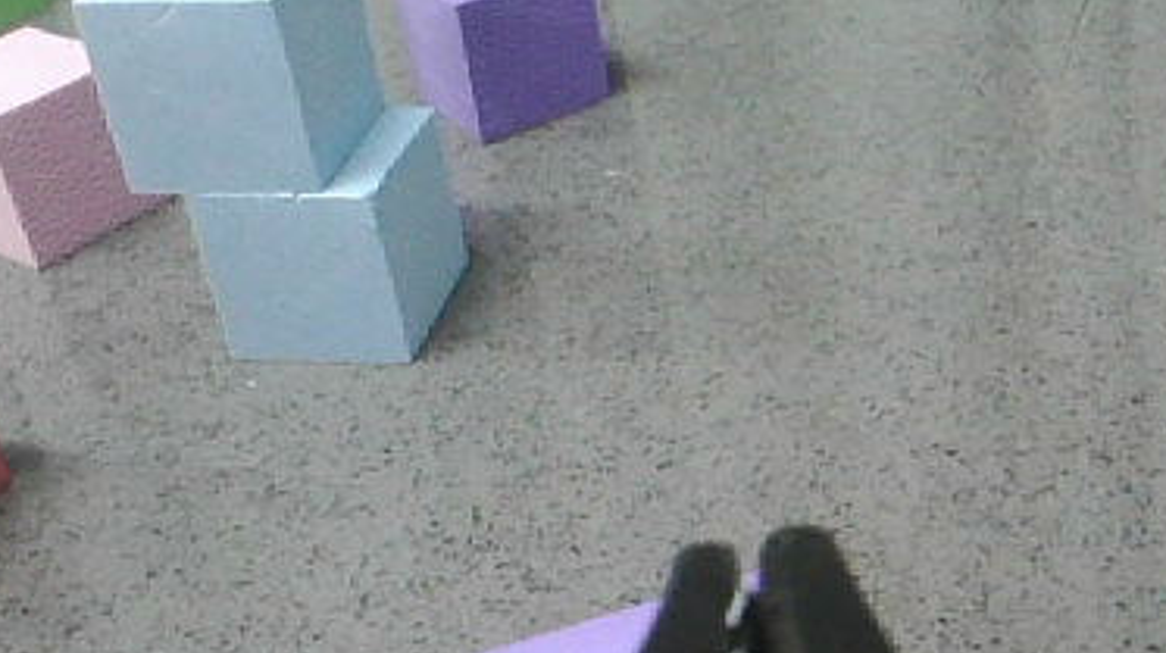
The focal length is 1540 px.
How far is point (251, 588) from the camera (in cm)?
40.1
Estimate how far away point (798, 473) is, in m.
0.423
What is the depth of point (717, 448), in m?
0.435
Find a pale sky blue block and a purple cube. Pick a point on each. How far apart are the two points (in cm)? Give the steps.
Pale sky blue block: at (345, 270), depth ~ 46.7 cm
Purple cube: at (498, 10), depth ~ 58.8 cm
Offset across the image ~ 10.0 cm
Depth offset = 58.8 - 46.7 = 12.1 cm
Straight-line distance = sqrt(offset across the image**2 + depth offset**2) = sqrt(10.0**2 + 12.1**2) = 15.7 cm
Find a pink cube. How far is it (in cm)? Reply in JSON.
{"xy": [4, 120], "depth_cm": 52.6}
